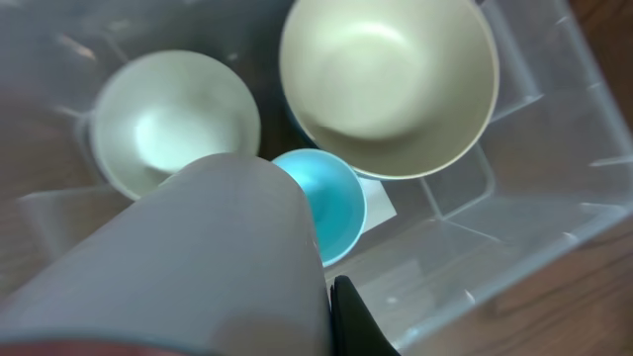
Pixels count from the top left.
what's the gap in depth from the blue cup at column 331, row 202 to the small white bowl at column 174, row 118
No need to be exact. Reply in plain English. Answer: The small white bowl at column 174, row 118 sits 52 mm further back.
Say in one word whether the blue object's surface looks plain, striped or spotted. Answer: Plain
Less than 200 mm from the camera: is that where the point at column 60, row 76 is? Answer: no
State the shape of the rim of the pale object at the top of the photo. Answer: Its rim is rounded, roughly an oval.
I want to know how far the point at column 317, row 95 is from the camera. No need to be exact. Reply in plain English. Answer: About 291 mm from the camera.
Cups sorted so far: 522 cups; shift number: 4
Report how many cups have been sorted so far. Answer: So far, 522 cups have been sorted.
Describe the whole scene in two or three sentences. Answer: Several round, cup-like objects sit in or over a clear plastic container, two of them pale and one bright blue. A large, blurry grey object fills the lower left, close to the camera. A brown surface shows at the right edge.
